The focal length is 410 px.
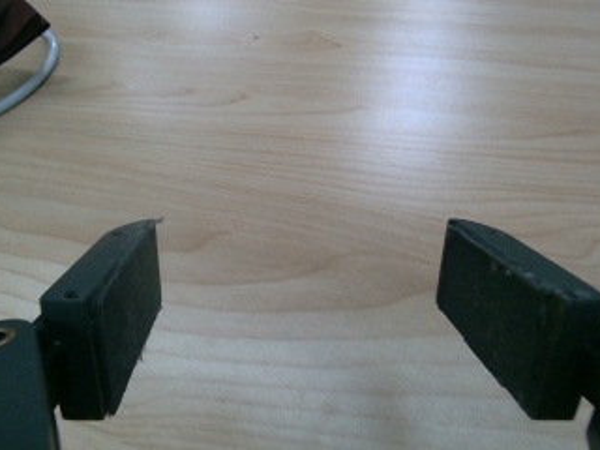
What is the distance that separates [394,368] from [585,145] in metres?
0.151

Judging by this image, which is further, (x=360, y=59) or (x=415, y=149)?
(x=360, y=59)

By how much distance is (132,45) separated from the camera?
262 millimetres

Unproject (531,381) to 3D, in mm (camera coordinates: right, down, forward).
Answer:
(41, 28, 75)

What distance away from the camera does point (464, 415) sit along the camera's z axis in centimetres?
13.4

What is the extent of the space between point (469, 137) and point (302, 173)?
86mm

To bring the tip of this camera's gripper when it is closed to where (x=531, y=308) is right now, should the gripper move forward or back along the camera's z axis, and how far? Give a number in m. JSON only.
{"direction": "back", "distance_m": 0.039}

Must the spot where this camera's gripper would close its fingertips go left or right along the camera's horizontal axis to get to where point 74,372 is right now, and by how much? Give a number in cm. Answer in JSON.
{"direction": "left", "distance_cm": 3.8}

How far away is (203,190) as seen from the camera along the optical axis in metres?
0.189

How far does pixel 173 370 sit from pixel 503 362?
10.5 cm

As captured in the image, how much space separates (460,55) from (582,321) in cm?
22.3

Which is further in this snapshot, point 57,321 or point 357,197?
point 357,197

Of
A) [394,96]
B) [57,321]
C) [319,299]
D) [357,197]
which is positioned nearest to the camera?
[57,321]

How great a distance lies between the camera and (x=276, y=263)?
16.6 cm

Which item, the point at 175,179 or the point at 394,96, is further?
the point at 394,96

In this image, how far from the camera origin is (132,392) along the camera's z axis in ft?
0.445

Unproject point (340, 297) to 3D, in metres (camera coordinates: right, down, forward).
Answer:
(0.015, 0.028, 0.158)

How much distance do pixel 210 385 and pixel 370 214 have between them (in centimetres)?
9.6

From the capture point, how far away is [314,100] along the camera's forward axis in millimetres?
228

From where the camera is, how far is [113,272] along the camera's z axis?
0.239 feet

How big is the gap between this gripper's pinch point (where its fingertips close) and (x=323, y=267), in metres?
0.055

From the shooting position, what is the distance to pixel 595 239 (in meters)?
0.174

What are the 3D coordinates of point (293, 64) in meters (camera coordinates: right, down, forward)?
(-0.004, -0.097, 0.247)

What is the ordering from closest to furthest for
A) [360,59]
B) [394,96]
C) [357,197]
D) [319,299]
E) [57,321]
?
[57,321] < [319,299] < [357,197] < [394,96] < [360,59]

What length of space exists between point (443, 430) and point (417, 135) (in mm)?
136

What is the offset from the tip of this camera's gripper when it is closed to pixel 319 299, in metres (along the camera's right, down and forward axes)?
(0.008, 0.022, 0.044)

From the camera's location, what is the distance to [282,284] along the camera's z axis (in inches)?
6.33
